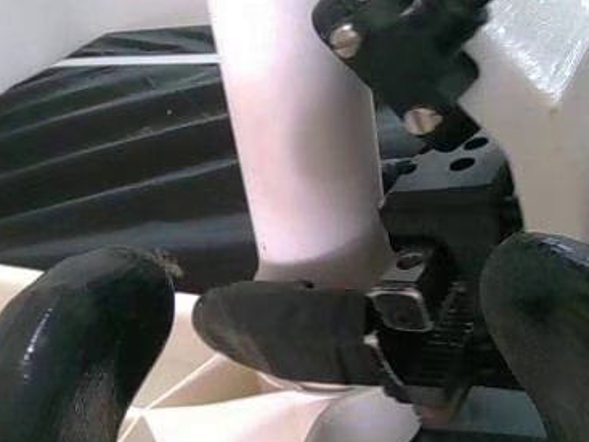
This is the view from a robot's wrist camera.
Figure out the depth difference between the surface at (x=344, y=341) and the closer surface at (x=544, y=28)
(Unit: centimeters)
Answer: 2.1 centimetres
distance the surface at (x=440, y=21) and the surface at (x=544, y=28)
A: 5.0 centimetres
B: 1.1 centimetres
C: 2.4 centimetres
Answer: C
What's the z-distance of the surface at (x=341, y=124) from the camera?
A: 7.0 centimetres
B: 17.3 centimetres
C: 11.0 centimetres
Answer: B
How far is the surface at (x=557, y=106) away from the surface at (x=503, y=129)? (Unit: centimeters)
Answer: 1.1 centimetres
